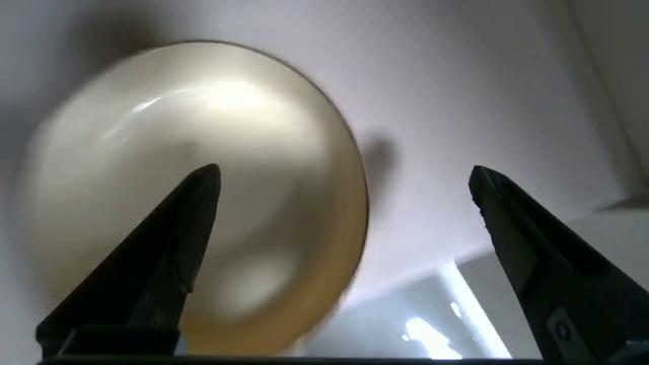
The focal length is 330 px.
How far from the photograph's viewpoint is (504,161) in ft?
0.66
